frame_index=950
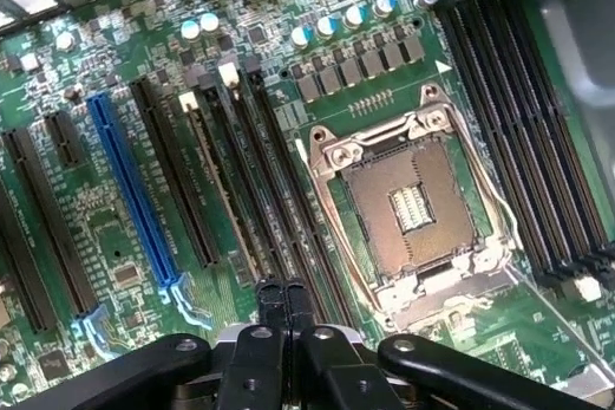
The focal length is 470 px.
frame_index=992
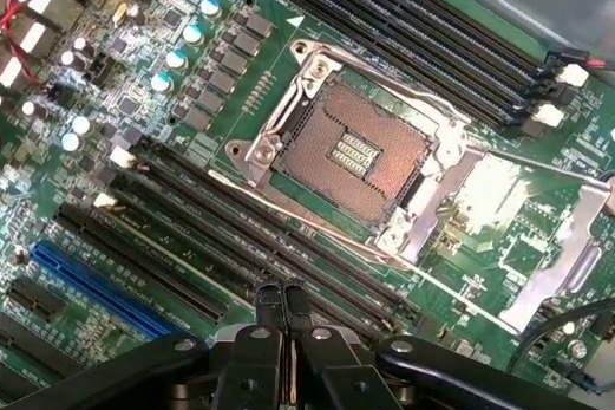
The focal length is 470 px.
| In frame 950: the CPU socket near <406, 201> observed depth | 216 mm |
